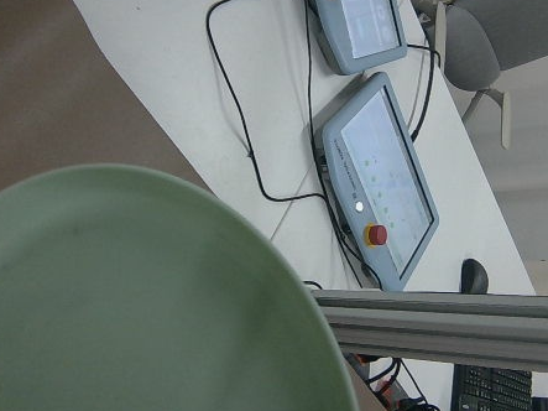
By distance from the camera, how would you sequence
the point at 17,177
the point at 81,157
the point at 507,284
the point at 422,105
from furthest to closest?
1. the point at 507,284
2. the point at 422,105
3. the point at 81,157
4. the point at 17,177

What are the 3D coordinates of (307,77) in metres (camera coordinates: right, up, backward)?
(0.045, 0.173, -0.765)

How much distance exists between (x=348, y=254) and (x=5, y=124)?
541 mm

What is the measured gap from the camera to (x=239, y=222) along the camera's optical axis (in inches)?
8.53

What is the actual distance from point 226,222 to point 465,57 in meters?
1.62

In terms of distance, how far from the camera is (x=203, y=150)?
2.030ft

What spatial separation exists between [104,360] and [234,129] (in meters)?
0.47

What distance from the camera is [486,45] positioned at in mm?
1646

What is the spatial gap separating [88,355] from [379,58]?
730mm

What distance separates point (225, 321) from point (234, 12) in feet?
1.72

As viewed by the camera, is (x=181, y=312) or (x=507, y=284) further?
(x=507, y=284)

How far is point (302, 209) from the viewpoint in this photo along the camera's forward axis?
0.74 metres

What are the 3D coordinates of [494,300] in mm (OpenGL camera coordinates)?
(165, -71, -425)

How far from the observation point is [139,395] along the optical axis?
20.9 cm

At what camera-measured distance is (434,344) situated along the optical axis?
1.483ft

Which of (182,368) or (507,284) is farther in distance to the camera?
(507,284)

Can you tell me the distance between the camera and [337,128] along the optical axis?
762 mm

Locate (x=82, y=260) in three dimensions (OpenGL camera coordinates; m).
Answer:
(-0.069, -0.020, -0.217)

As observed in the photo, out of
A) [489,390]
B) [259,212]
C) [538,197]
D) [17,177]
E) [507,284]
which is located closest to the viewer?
[17,177]

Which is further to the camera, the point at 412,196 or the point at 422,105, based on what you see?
the point at 422,105

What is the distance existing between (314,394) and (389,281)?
652 millimetres

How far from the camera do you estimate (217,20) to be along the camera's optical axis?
64.4 cm

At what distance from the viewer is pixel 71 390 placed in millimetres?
212
